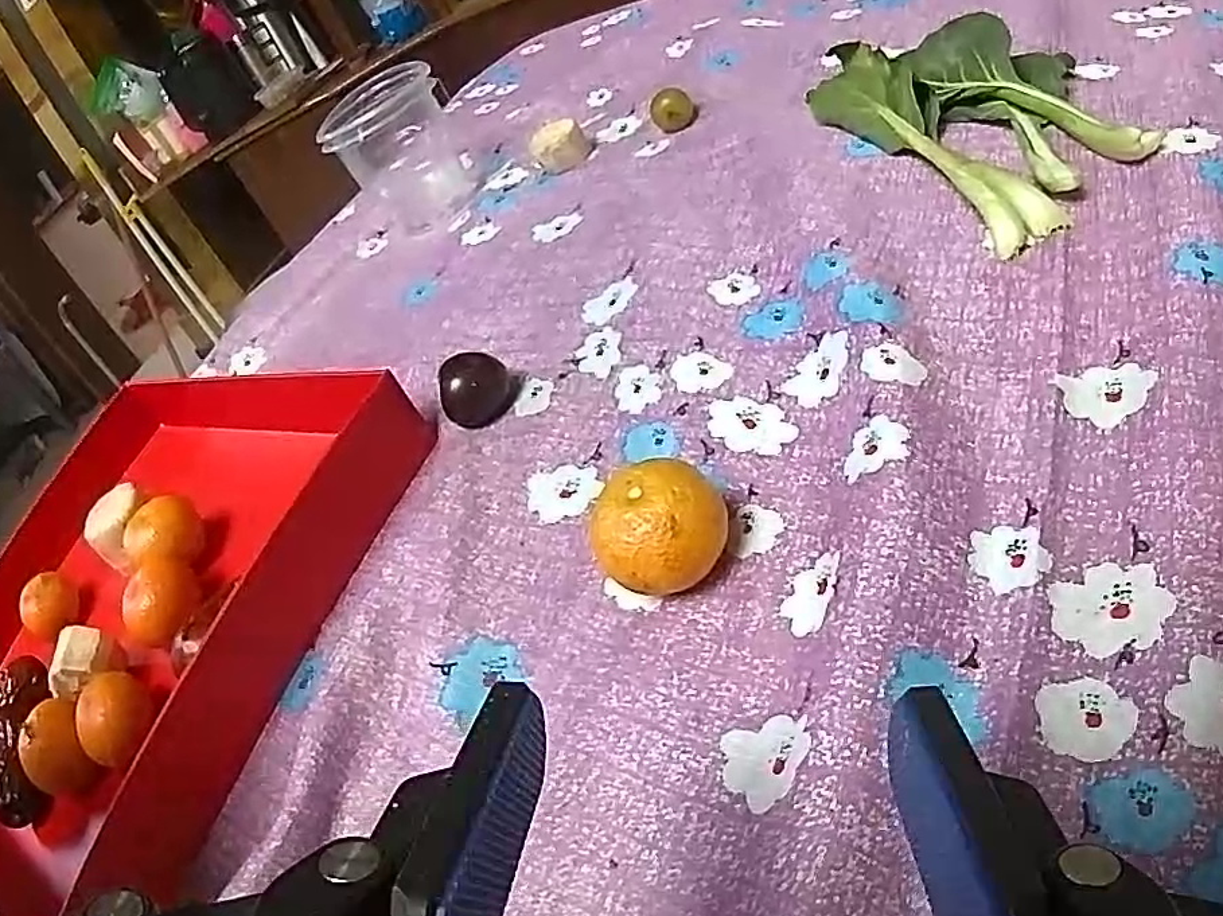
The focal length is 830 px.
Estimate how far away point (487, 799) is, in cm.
8.8
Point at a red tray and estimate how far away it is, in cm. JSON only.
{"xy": [279, 421], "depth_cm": 32.5}
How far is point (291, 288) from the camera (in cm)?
46.0
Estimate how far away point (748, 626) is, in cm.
19.0
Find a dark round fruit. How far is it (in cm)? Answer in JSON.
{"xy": [475, 388], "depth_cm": 27.6}
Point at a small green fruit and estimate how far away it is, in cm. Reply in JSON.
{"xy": [674, 108], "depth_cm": 39.8}
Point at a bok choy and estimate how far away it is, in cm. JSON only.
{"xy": [965, 57], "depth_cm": 31.6}
